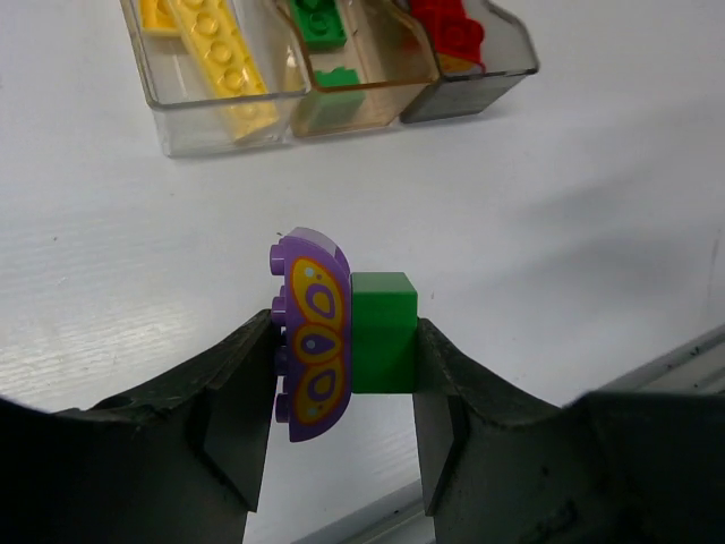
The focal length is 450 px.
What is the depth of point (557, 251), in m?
0.35
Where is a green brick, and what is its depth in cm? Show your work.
Pixel: (383, 331)
Opposite edges: (352, 333), (415, 333)
Span in pixels = 415 − 352 = 63 px
Real span ≈ 1.8 cm
Depth = focal length × real span / span in pixels = 450 × 1.8 / 63 = 12.9 cm
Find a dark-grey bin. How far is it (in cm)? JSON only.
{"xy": [478, 99], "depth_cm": 31.1}
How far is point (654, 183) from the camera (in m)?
0.41
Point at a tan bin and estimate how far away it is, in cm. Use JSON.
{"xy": [372, 102], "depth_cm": 26.4}
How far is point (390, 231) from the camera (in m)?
0.30
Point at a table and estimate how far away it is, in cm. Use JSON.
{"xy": [589, 227], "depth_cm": 36.9}
